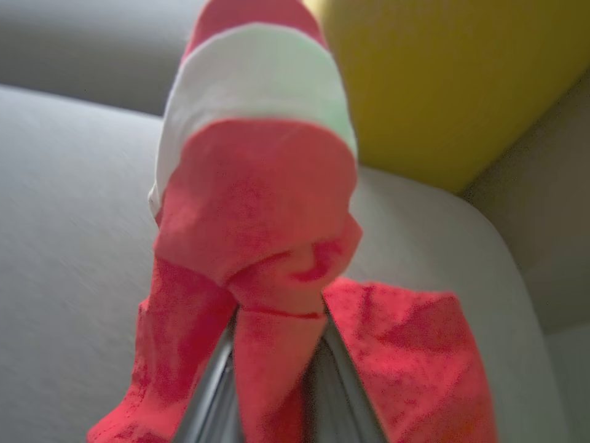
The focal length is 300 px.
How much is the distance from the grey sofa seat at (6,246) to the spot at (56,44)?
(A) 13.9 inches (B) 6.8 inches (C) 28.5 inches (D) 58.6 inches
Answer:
(A)
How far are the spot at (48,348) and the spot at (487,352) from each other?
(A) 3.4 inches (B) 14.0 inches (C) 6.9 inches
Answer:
(B)
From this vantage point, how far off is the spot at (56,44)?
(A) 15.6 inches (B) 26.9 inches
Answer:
(A)
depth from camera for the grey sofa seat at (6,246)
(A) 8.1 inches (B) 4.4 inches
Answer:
(A)
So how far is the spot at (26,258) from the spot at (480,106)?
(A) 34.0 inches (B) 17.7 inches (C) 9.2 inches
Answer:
(B)
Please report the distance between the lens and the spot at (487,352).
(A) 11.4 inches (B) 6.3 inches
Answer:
(A)
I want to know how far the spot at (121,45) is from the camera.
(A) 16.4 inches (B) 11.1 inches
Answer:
(A)
